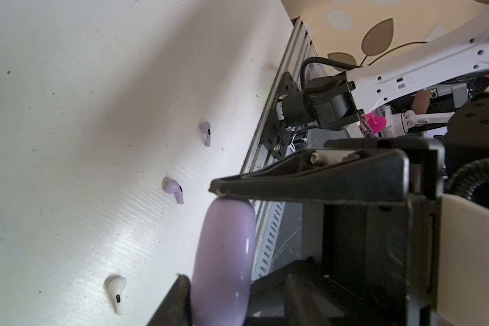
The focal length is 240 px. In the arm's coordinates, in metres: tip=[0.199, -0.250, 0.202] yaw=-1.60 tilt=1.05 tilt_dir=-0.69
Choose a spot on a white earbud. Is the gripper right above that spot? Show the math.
White earbud: pixel (116, 292)
Where the gripper would land: (84, 256)
Error right in the picture ≈ 0.029 m
Error up in the picture ≈ -0.031 m
Picture right, in the arm's axes = (cos(yaw), sin(yaw)) = (cos(-1.60), sin(-1.60)) = (-0.029, -1.000)
Picture up, in the arm's axes = (-sin(yaw), cos(yaw)) = (1.000, -0.029)
Move = error right × picture right + error up × picture up = 0.029 × (-0.029, -1.000) + (-0.031) × (1.000, -0.029) = (-0.032, -0.028) m
New position = tip + move = (0.199, -0.250) + (-0.032, -0.028) = (0.167, -0.278) m
Length of the move = √((-0.032)² + (-0.028)²) = 0.043 m
Lined up (within 0.02 m)? 0.043 ≥ 0.02, so no
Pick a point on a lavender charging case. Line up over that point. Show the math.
Lavender charging case: pixel (224, 270)
Where the gripper would land: (84, 256)
Error right in the picture ≈ -0.015 m (measured parallel to the ground, though from here the point appears right of the landing spot)
Error up in the picture ≈ 0.010 m (measured parallel to the ground, though from here the point appears below the landing spot)
Picture right, in the arm's axes = (cos(yaw), sin(yaw)) = (cos(-1.60), sin(-1.60)) = (-0.029, -1.000)
Picture up, in the arm's axes = (-sin(yaw), cos(yaw)) = (1.000, -0.029)
Move = error right × picture right + error up × picture up = -0.015 × (-0.029, -1.000) + 0.010 × (1.000, -0.029) = (0.010, 0.015) m
New position = tip + move = (0.199, -0.250) + (0.010, 0.015) = (0.209, -0.235) m
Length of the move = √(0.010² + 0.015²) = 0.018 m
Lined up already (within 0.02 m)? 0.018 < 0.02, so yes
